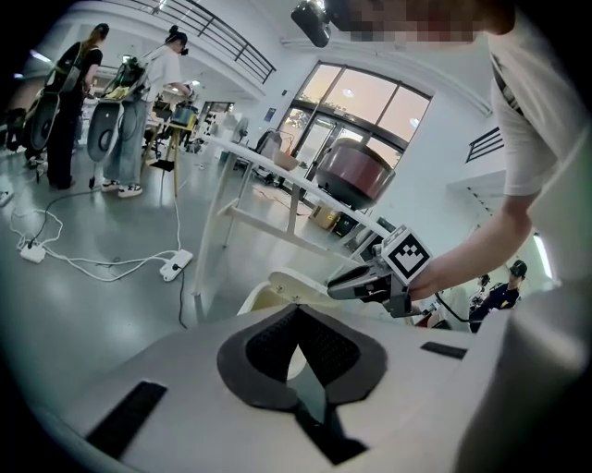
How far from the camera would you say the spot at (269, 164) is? Roughly 0.34 m from the viewpoint.
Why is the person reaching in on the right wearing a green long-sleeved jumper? They aren't; they're wearing a white short-sleeved top.
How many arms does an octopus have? Eight arms
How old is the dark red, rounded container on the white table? I can't tell its age from the photo.
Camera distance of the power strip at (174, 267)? The depth is 0.63 m.
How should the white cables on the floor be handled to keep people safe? Unplug them before moving them, and route them away from where people walk so nobody trips.
